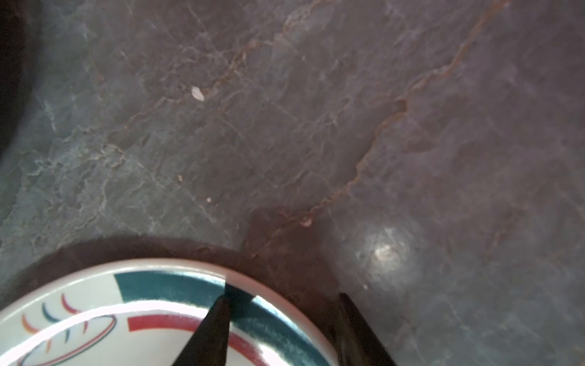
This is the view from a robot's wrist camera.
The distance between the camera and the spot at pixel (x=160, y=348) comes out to 96 mm.
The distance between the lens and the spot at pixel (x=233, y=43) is 91 mm.
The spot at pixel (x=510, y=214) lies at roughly 97 mm from the camera.
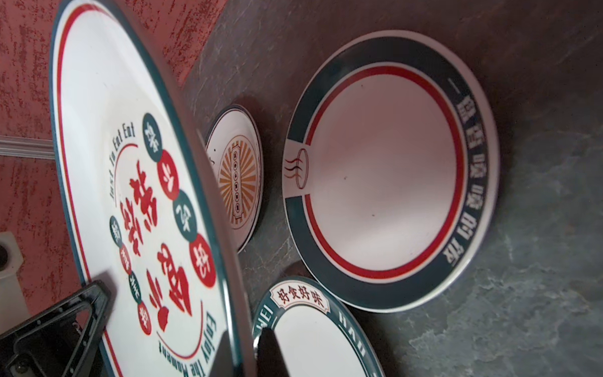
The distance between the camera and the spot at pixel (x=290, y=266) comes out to 344 mm.
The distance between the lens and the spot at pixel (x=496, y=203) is 204 mm.
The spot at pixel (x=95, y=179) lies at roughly 182 mm from the camera.
